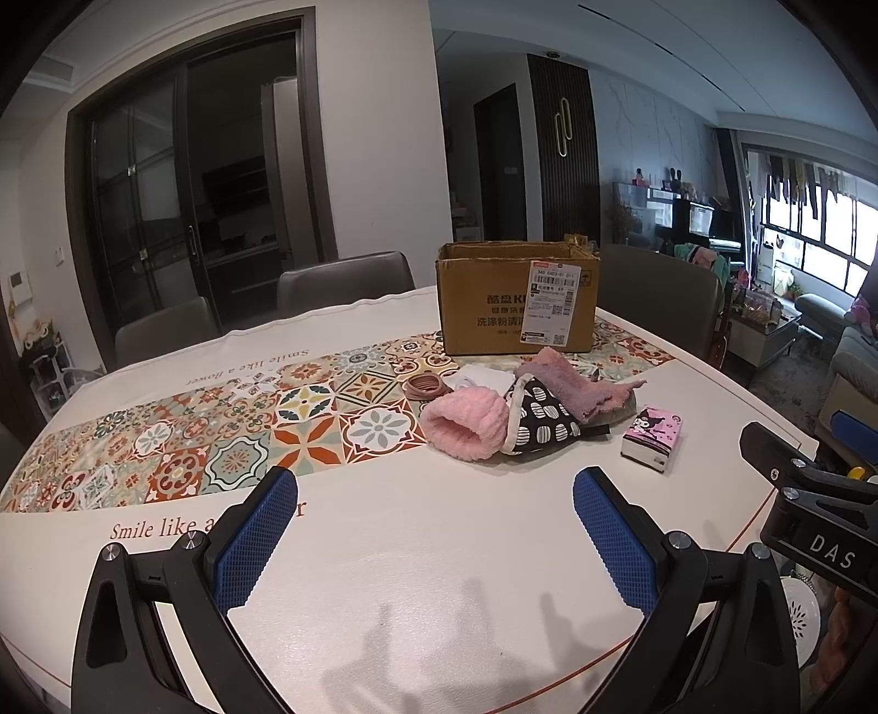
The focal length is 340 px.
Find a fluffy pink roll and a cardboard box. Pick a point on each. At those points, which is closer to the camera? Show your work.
Fluffy pink roll: pixel (465, 422), depth ≈ 29.5 cm
Cardboard box: pixel (480, 278), depth ≈ 44.4 cm
Compare the depths: 29.5 < 44.4
Answer: fluffy pink roll
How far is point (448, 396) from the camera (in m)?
0.32
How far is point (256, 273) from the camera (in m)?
3.01
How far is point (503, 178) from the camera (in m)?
2.94
